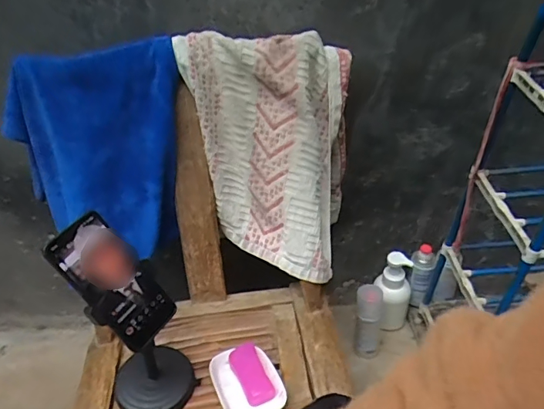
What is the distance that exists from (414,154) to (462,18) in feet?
0.834

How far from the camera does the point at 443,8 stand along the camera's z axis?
758mm

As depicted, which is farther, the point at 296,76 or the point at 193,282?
the point at 193,282

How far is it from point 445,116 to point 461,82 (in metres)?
0.065

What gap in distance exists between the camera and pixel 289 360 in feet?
2.388

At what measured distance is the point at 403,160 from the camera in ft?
3.071

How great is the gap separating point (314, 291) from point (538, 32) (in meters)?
0.531

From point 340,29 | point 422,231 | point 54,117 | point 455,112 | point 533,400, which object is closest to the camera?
point 533,400

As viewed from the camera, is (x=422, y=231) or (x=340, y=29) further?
(x=422, y=231)

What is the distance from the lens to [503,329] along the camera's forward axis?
0.816ft

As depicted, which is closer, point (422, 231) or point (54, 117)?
point (54, 117)

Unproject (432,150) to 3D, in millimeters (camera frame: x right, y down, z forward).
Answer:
(308, -103, 922)

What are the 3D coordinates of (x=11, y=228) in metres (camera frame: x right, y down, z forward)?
(-0.515, 0.048, 0.951)

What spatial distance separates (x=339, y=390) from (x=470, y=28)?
618mm

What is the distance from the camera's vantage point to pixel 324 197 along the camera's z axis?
78.4 cm

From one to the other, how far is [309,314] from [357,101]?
37.9 cm

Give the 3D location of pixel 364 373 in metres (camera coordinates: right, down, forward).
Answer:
(0.193, 0.353, 1.007)

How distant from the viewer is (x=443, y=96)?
0.857 meters

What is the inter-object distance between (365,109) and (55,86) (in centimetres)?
51.0

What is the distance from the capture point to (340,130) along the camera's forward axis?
2.551ft

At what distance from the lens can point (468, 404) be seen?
23.3 centimetres

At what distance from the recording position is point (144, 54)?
0.684 m

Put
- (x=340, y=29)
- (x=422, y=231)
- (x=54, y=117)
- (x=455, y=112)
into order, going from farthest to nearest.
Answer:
(x=422, y=231) → (x=455, y=112) → (x=340, y=29) → (x=54, y=117)
